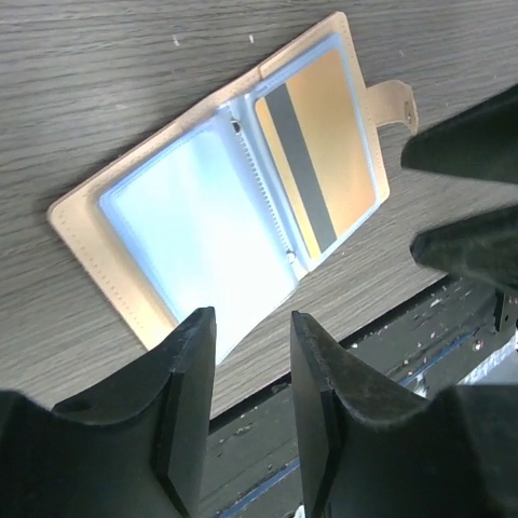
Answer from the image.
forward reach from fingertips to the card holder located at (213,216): 5.5cm
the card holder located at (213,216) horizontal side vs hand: Left
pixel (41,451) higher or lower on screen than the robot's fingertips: Lower
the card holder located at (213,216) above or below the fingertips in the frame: Above
